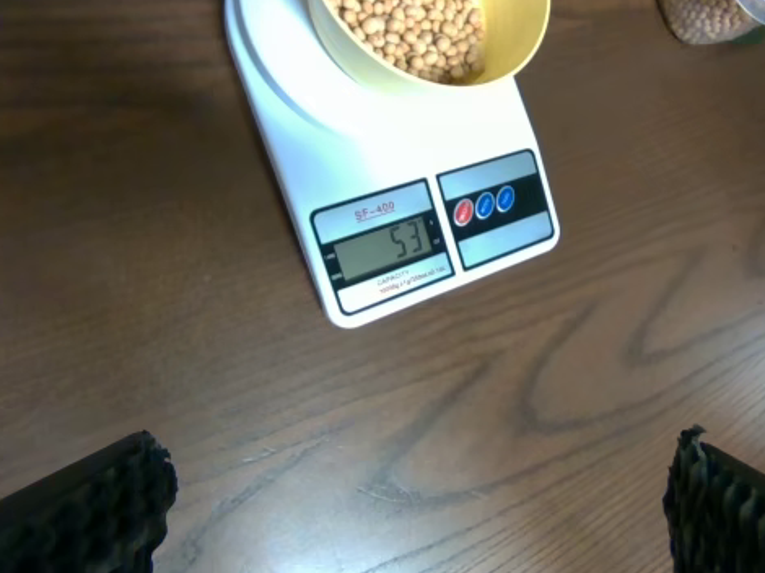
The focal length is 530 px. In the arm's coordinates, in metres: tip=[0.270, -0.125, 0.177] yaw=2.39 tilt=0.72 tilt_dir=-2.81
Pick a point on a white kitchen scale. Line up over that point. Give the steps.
White kitchen scale: at (410, 173)
Where the gripper would land: (280, 406)
Gap right in the picture ≈ 0.058 m
Gap up in the picture ≈ 0.123 m
Picture right, in the arm's axes = (cos(yaw), sin(yaw)) = (cos(2.39), sin(2.39)) = (-0.731, 0.683)
Picture up, in the arm's axes = (-sin(yaw), cos(yaw)) = (-0.683, -0.731)
Move = gap right × picture right + gap up × picture up = 0.058 × (-0.731, 0.683) + 0.123 × (-0.683, -0.731) = (-0.126, -0.050) m
New position = tip + move = (0.270, -0.125) + (-0.126, -0.050) = (0.144, -0.175) m
Distance to move = √((-0.126)² + (-0.050)²) = 0.136 m
Lined up before the move (within 0.02 m)? 0.136 ≥ 0.02, so no
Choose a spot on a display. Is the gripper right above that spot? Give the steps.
Display: at (396, 243)
Where the gripper would land: (280, 406)
Gap right in the picture ≈ 0.052 m
Gap up in the picture ≈ 0.085 m
Picture right, in the arm's axes = (cos(yaw), sin(yaw)) = (cos(2.39), sin(2.39)) = (-0.731, 0.683)
Picture up, in the arm's axes = (-sin(yaw), cos(yaw)) = (-0.683, -0.731)
Move = gap right × picture right + gap up × picture up = 0.052 × (-0.731, 0.683) + 0.085 × (-0.683, -0.731) = (-0.096, -0.027) m
New position = tip + move = (0.270, -0.125) + (-0.096, -0.027) = (0.174, -0.152) m
Distance to move = √((-0.096)² + (-0.027)²) = 0.100 m
Lined up (within 0.02 m)? 0.100 ≥ 0.02, so no
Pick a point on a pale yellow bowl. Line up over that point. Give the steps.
Pale yellow bowl: at (508, 33)
Where the gripper would land: (280, 406)
Gap right in the picture ≈ 0.095 m
Gap up in the picture ≈ 0.189 m
Picture right, in the arm's axes = (cos(yaw), sin(yaw)) = (cos(2.39), sin(2.39)) = (-0.731, 0.683)
Picture up, in the arm's axes = (-sin(yaw), cos(yaw)) = (-0.683, -0.731)
Move = gap right × picture right + gap up × picture up = 0.095 × (-0.731, 0.683) + 0.189 × (-0.683, -0.731) = (-0.199, -0.073) m
New position = tip + move = (0.270, -0.125) + (-0.199, -0.073) = (0.071, -0.198) m
Distance to move = √((-0.199)² + (-0.073)²) = 0.212 m
Lined up before the move (within 0.02 m)? 0.212 ≥ 0.02, so no
